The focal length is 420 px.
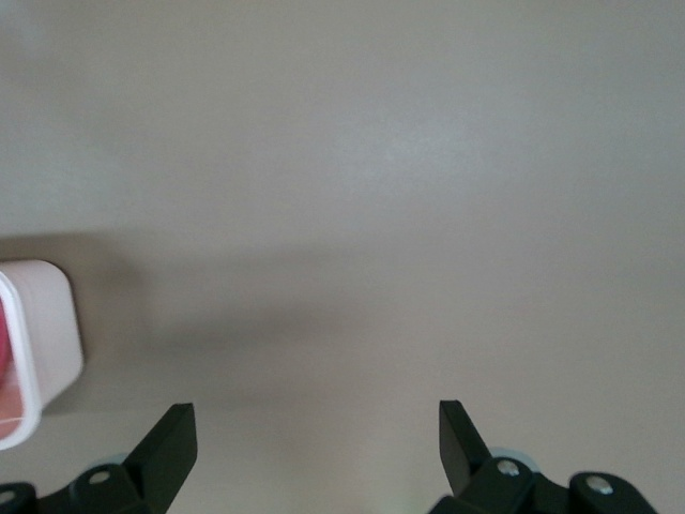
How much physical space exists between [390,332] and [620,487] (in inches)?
20.90

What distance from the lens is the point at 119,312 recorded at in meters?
0.616

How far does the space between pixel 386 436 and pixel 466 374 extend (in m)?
0.157

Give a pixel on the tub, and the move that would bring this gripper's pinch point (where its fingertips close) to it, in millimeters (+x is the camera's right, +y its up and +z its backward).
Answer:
(33, 343), offset (-363, -42, -328)

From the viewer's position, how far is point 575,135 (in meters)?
0.573

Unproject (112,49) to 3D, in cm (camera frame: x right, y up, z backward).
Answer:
(-31.7, 28.5, -56.0)

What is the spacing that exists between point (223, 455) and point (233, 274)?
293 millimetres

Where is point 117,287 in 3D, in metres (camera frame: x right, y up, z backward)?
(-0.338, -0.043, -0.611)

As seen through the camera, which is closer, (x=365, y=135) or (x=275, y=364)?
(x=365, y=135)

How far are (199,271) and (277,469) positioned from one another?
337 millimetres

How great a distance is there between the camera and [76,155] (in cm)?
58.2

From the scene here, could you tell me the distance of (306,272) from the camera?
23.87 inches

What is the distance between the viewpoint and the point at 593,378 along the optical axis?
62.8 centimetres

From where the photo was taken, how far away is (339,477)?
65.6 cm

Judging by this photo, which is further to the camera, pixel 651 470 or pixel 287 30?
pixel 651 470

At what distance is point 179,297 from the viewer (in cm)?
61.3

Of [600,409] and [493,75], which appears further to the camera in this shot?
[600,409]

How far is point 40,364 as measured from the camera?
1.660 ft
